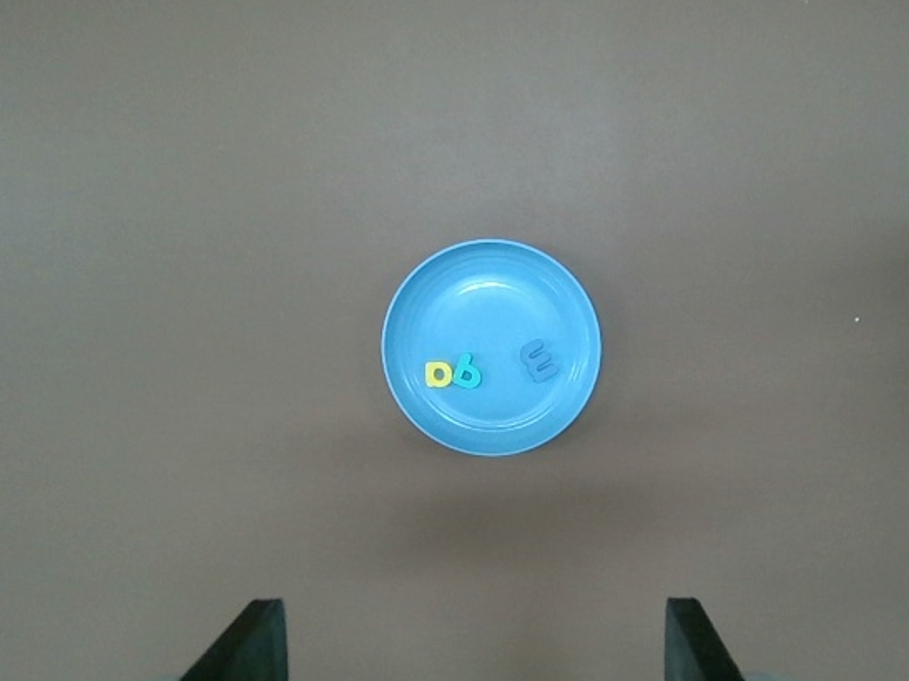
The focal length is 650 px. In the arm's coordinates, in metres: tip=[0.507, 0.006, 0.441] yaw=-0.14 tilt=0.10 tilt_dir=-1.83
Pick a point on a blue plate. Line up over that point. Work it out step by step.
Blue plate: at (489, 341)
Where the gripper would land: (513, 346)
Gap right in the image ~ -0.022 m
Gap up in the image ~ 0.005 m
Image right, in the arm's axes = (cos(yaw), sin(yaw)) = (cos(-0.14), sin(-0.14)) = (0.990, -0.140)
Image up, in the arm's axes = (-sin(yaw), cos(yaw)) = (0.140, 0.990)
Move = gap right * image right + gap up * image up = -0.022 * (0.990, -0.140) + 0.005 * (0.140, 0.990) = (-0.021, 0.008) m
Target = tip + move = (0.507, 0.006) + (-0.021, 0.008) = (0.486, 0.014) m
Length of the move = sqrt((-0.021)**2 + 0.008**2) = 0.022 m
Lined up before moving (within 0.02 m)? 0.022 >= 0.02, so no
